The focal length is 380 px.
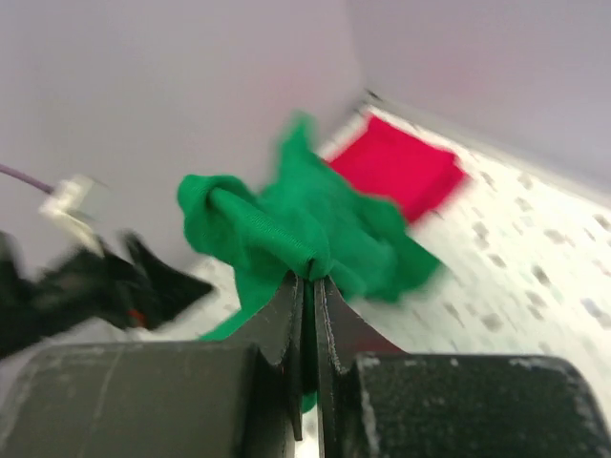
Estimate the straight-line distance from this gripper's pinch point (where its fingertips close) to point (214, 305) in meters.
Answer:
0.621

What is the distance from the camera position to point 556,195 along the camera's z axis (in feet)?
1.980

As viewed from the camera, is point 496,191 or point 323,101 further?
point 323,101

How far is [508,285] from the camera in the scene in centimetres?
55.9

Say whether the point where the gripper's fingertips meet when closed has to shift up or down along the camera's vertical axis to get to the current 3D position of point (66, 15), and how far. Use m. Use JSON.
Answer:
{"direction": "up", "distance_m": 0.298}

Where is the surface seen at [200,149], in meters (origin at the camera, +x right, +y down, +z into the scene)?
(-0.208, -0.159, 0.694)

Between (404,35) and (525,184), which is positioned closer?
(525,184)

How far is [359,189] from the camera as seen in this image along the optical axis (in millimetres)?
716

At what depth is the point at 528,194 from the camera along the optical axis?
0.622 m

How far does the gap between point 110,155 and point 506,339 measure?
2.168 feet

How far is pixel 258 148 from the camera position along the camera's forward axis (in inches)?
30.56

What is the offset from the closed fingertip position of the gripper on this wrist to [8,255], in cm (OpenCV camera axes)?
(-22.8, -0.3, 12.9)

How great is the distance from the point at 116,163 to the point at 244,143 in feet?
0.788

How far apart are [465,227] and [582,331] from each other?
222mm

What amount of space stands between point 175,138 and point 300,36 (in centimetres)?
30.2

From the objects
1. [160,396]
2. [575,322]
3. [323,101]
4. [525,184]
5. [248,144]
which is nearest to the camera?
[160,396]

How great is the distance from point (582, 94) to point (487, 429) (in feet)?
2.037

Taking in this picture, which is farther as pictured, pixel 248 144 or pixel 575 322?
pixel 248 144

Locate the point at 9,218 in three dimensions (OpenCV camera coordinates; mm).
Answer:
(-454, -24, 554)

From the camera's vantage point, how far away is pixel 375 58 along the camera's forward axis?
31.36 inches

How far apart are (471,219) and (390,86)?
1.213 ft

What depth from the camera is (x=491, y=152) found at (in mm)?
688

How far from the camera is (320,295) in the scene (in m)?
0.113

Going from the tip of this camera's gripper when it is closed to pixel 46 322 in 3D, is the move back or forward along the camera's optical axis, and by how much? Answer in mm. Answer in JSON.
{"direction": "forward", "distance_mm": 169}

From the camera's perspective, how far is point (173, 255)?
2.558ft

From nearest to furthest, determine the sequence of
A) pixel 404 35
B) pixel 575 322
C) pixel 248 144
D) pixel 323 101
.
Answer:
pixel 575 322, pixel 404 35, pixel 248 144, pixel 323 101

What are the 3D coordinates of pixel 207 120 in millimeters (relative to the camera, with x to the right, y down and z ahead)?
(-190, -205, 672)
